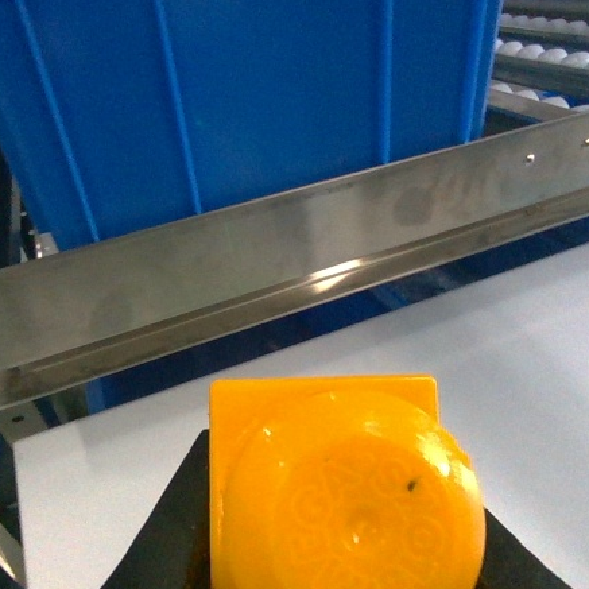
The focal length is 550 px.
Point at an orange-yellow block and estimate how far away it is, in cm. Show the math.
Position in the image: (343, 514)
Edge pixels: (210, 508), (483, 508)
Span in pixels = 483 - 210 = 273 px
True span ≈ 3.3 cm
Depth = focal length × true span / span in pixels = 550 × 3.3 / 273 = 6.6 cm
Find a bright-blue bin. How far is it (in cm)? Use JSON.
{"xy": [214, 90], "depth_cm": 30.7}
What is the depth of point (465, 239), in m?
0.44
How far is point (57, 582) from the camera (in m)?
0.36
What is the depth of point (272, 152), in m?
0.34
